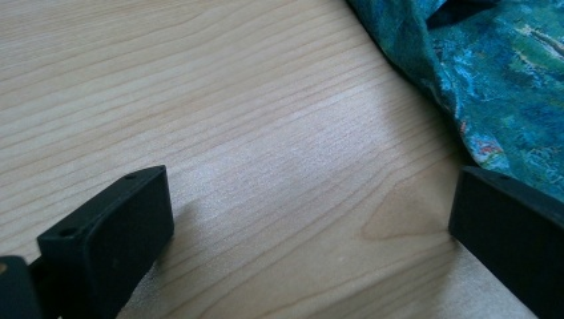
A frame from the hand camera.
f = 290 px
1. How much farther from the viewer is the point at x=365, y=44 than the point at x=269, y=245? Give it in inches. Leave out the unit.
1.7
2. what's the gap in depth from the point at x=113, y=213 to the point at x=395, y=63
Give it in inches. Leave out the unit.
2.6
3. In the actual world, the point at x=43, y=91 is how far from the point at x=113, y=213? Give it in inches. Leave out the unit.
3.9
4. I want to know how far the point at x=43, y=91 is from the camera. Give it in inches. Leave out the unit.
4.8
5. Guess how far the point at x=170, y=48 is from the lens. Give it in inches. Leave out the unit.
5.3
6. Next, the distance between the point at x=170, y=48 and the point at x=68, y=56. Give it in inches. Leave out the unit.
1.8
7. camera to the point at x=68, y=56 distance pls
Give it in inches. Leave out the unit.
5.1
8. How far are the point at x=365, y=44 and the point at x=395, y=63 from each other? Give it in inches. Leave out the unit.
0.8
